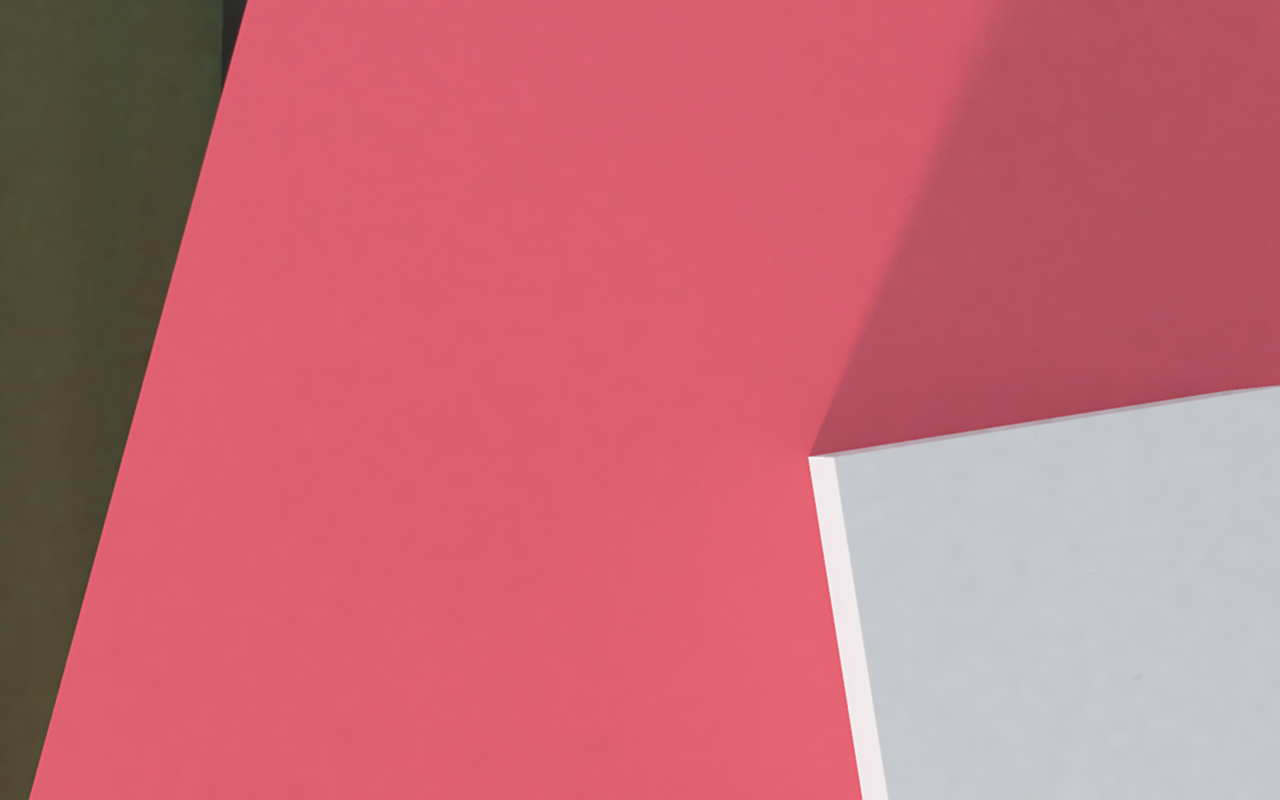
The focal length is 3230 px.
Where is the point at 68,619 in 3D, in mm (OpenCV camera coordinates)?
(-116, 45, 659)

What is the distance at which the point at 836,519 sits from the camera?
0.325m

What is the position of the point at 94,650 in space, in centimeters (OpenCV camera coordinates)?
(-6.1, 2.8, 36.0)

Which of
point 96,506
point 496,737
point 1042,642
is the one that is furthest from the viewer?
point 96,506

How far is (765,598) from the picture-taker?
0.360 metres

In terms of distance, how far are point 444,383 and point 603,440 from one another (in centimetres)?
1.9

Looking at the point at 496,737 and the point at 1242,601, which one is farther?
the point at 496,737

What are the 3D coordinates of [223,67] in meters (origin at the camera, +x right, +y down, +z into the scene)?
(-0.113, -0.090, 0.880)

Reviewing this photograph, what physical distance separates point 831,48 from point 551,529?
6.2 centimetres

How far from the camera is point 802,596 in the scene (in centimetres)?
36.0

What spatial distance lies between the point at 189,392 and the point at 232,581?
0.071 ft

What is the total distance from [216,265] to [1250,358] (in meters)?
0.116

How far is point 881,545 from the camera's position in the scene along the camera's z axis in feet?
1.027

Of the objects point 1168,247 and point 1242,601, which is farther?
point 1168,247

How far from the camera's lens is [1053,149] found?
36.1 cm

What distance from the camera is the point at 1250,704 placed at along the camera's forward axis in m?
0.313

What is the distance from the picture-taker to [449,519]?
36.0 centimetres

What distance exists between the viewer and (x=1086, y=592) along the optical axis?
0.313 metres

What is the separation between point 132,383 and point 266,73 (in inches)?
15.11

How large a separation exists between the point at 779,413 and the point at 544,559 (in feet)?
0.101

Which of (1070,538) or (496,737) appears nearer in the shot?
(1070,538)

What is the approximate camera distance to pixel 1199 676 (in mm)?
313

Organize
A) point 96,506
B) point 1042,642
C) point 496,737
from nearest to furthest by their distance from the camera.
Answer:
1. point 1042,642
2. point 496,737
3. point 96,506
